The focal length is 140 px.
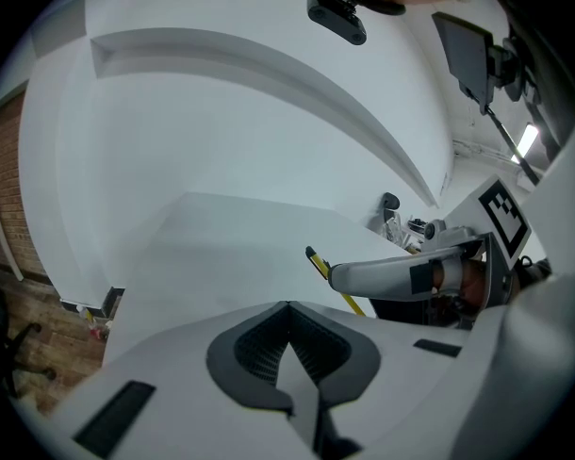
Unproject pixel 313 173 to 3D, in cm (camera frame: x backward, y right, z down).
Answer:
(-83.5, 15.9, -34.6)

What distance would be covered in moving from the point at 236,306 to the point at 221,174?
630 mm

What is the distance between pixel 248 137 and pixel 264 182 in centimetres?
24.0

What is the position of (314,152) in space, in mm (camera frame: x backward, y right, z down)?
(-776, 158, -460)

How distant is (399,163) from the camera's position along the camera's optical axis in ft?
3.893

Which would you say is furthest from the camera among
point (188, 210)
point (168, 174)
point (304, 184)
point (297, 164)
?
point (304, 184)

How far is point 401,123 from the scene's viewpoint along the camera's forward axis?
0.802m

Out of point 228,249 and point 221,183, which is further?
point 221,183

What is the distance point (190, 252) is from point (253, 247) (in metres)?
0.136

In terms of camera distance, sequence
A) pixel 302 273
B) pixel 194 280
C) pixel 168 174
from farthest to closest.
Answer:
pixel 168 174
pixel 302 273
pixel 194 280

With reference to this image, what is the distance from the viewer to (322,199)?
95.1cm

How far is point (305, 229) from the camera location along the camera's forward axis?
1.688 ft

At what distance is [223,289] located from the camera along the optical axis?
19.8cm

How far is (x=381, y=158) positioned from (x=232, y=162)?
119.9 cm

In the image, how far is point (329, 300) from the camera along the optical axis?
0.229 m

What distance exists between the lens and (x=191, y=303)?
6.21 inches

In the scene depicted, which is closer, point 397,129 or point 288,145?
point 288,145

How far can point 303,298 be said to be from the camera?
0.725 feet

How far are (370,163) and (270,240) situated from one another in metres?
1.123

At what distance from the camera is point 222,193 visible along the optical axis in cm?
66.1

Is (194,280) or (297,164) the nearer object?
(194,280)

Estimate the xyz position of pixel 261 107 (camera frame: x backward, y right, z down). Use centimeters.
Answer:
(-55.8, -12.3, -58.8)

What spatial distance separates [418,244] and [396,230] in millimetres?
1258
